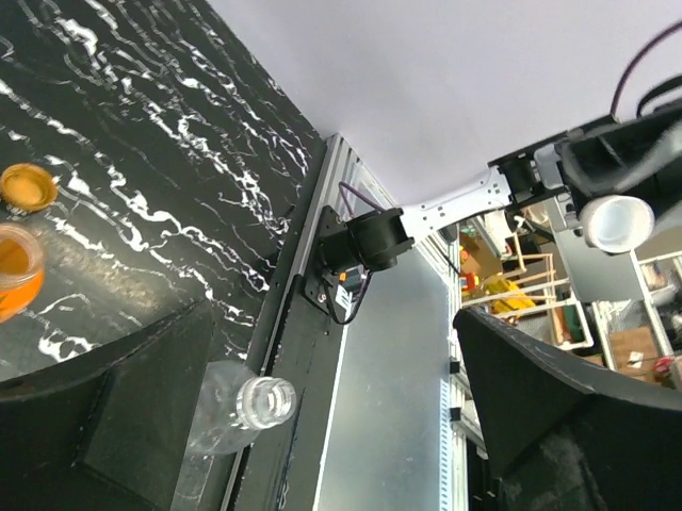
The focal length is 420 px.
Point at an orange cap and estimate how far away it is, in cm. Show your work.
Location: (27, 186)
Endpoints: (28, 164), (28, 211)
Apparent size = 211 − 164 = 47 px
Real size ≈ 4.3 cm
Depth = focal length × real size / apparent size = 420 × 4.3 / 47 = 38.4 cm
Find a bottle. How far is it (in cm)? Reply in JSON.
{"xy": [240, 404], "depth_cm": 25.5}
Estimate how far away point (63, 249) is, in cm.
37.7
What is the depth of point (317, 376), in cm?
59.7
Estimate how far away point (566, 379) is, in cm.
8.1
